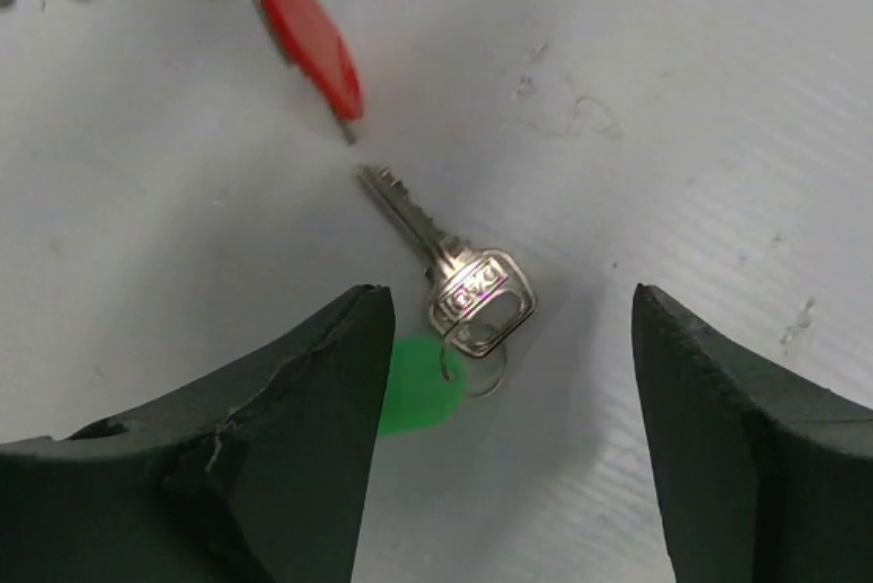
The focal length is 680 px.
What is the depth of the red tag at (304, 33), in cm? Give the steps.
True span ≈ 1.2 cm
Edges: (284, 48), (328, 18)
Span in pixels = √((328 − 284)² + (48 − 18)²) = 53 px
Distance = focal length × true span ÷ span in pixels = 680 × 1.2 ÷ 53 = 15.4 cm
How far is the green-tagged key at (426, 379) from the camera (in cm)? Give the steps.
True span ≈ 1.9 cm
Edges: (418, 428), (434, 340)
Span in pixels = √((434 − 418)² + (428 − 340)²) = 89 px
Distance = focal length × true span ÷ span in pixels = 680 × 1.9 ÷ 89 = 14.5 cm
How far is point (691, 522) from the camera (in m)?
0.10
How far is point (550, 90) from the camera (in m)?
0.16
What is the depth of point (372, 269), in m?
0.15
